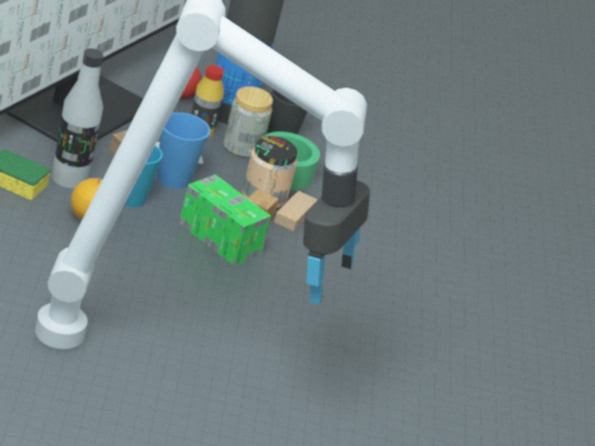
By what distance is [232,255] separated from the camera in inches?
109.82

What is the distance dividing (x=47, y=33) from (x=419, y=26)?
0.984m

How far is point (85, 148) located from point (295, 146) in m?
0.341

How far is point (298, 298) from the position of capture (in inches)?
108.78

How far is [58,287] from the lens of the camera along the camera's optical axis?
2.481 meters

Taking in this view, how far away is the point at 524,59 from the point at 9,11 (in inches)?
48.55

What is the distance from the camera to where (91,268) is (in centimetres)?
250.9

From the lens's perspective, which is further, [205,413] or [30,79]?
[30,79]

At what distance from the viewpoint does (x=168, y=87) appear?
7.553ft

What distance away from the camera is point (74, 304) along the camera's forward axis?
2512mm

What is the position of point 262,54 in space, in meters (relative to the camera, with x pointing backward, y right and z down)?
(-2.276, -0.044, -0.212)

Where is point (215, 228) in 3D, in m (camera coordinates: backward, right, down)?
(-2.799, -0.127, 0.008)

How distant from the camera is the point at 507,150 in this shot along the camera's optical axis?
3.276 metres

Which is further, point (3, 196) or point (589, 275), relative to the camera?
point (589, 275)

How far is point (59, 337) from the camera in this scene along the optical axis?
2.521 meters

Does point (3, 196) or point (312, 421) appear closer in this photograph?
point (312, 421)

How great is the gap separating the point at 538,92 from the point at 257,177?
802mm
